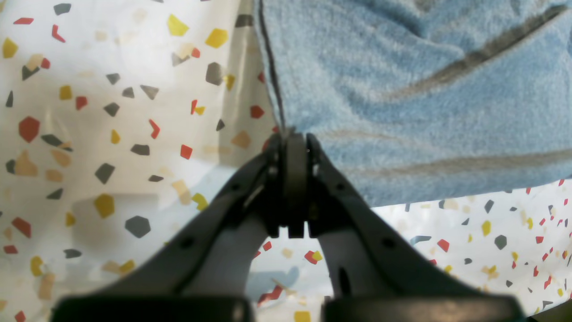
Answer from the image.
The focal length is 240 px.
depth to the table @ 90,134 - 0.147 m
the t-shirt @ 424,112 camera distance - 0.181 m
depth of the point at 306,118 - 0.154 m
